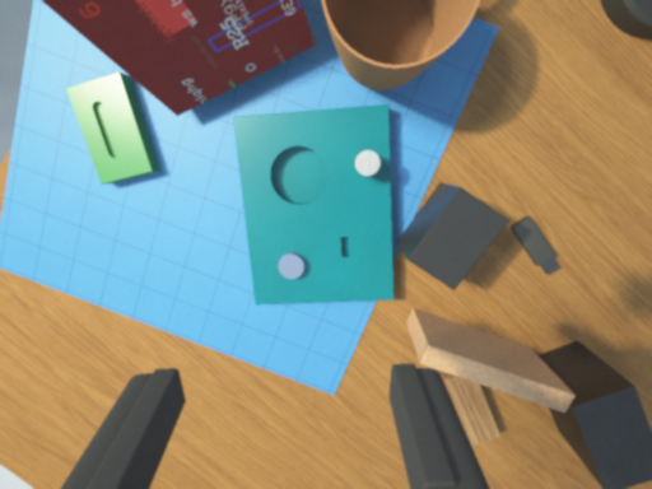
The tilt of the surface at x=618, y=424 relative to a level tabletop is 0 deg.
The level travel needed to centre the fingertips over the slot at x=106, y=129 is 20.3 cm.
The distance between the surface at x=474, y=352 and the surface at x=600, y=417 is 9.9 cm.
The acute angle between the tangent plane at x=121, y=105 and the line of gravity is 89 deg.
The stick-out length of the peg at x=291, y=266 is 0.7 cm.
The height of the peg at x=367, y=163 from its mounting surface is 2.1 cm.
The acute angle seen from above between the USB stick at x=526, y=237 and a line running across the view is 52 deg.
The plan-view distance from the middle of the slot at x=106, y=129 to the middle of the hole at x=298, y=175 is 16.2 cm.
